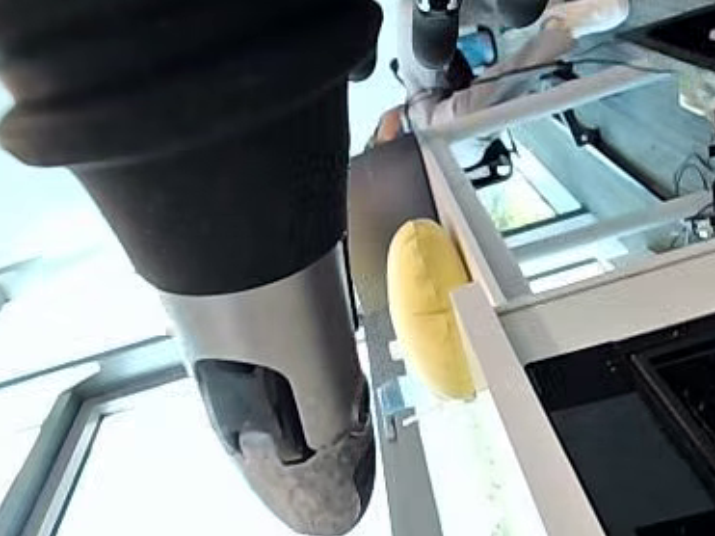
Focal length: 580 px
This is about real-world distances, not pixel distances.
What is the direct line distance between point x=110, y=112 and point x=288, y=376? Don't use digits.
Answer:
eighty-nine millimetres
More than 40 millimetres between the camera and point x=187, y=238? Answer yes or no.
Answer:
yes
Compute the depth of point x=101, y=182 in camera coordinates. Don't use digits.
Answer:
eighty-two millimetres
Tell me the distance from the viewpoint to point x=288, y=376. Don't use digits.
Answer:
one hundred thirty-six millimetres
